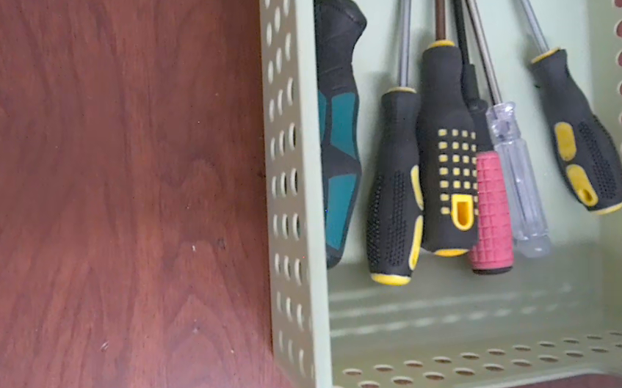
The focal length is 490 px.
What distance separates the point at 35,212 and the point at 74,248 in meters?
0.020

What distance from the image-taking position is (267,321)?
0.224 meters

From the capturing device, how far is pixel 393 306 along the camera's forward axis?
0.243 meters

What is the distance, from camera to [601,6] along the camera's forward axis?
11.10 inches

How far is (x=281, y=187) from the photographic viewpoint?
0.639 feet

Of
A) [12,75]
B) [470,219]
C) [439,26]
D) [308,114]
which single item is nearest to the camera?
[308,114]

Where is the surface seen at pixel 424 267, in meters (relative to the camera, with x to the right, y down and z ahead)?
(0.055, 0.034, 0.249)

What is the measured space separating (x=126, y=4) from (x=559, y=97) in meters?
0.219

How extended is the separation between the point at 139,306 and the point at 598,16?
0.283 metres

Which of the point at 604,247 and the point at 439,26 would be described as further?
the point at 604,247

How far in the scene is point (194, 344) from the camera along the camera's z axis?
21.3 cm

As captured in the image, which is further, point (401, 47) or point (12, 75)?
point (401, 47)

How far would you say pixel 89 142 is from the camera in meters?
0.202

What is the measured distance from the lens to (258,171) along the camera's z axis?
22.5 cm

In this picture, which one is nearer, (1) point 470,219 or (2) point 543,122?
(1) point 470,219

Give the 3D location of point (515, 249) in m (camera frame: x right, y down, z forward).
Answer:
(0.105, 0.027, 0.261)

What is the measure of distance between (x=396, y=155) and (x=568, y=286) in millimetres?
130

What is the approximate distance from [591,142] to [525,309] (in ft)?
0.288

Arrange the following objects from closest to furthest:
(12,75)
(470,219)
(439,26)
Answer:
(12,75) → (470,219) → (439,26)

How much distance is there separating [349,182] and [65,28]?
13.3cm

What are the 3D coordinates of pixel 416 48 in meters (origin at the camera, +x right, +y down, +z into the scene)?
(0.053, -0.069, 0.252)

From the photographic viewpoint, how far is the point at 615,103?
0.277 m

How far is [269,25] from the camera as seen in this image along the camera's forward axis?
203mm
